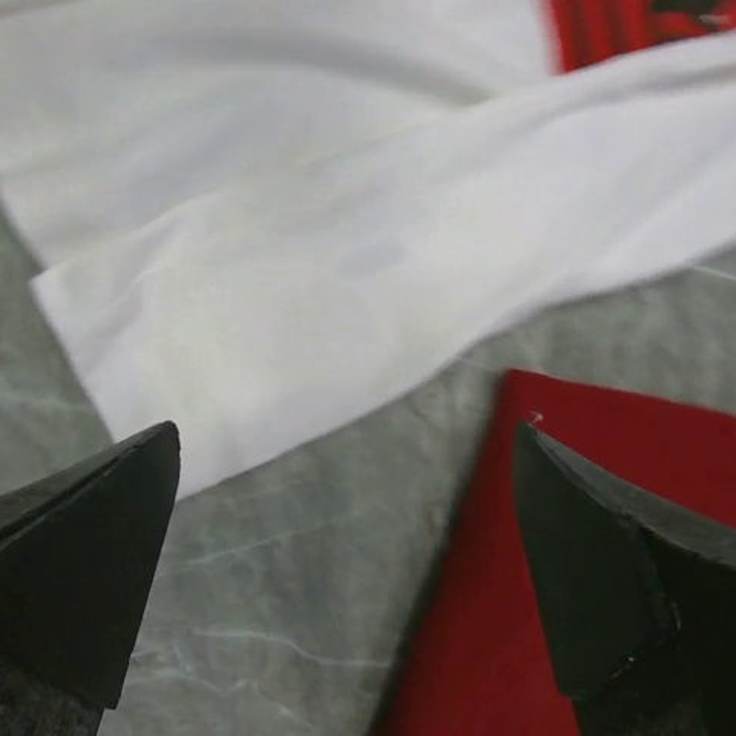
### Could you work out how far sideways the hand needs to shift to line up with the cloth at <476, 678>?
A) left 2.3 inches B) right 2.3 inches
B)

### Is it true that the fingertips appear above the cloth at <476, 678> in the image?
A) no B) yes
B)

